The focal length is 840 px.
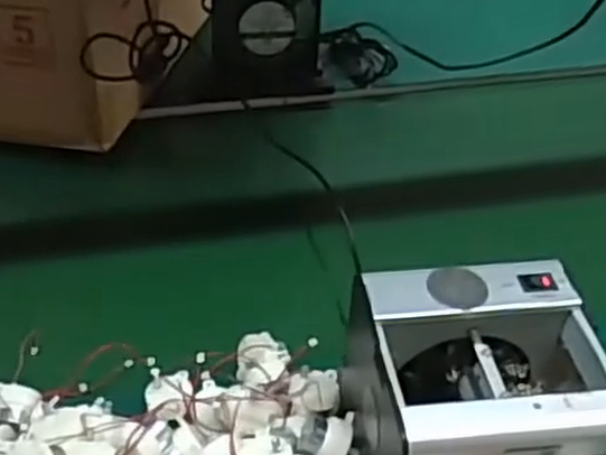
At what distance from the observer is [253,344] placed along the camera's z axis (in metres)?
0.605

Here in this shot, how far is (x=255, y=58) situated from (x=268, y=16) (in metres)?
0.053

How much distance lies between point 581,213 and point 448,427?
1.602 ft

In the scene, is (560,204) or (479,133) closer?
(560,204)

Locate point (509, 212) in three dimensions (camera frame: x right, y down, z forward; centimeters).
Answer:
(21.4, -1.6, 89.3)

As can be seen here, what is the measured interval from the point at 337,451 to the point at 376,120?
531 mm

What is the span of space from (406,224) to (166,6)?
36.0 cm

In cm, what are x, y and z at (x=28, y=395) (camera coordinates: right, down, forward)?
(-18.9, 11.5, 57.2)

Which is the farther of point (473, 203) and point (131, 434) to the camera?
point (473, 203)

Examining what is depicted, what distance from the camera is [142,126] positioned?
90.3 cm

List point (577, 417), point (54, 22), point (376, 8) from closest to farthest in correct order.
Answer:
1. point (577, 417)
2. point (54, 22)
3. point (376, 8)

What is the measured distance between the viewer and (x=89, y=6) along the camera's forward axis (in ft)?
2.538

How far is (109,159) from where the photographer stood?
911 mm

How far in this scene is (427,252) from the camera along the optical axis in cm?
93.9

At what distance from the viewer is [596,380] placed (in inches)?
18.28

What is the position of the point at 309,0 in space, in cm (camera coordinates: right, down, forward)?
(0.7, -24.5, 91.1)

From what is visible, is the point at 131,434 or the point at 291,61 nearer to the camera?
the point at 131,434

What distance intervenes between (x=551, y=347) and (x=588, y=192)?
36.9 cm

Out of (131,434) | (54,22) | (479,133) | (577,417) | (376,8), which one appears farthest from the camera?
(376,8)

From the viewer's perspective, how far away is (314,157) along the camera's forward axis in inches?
38.66

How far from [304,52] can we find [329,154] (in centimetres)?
12.2

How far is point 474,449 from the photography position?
0.423 m

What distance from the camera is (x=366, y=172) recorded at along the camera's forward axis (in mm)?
990
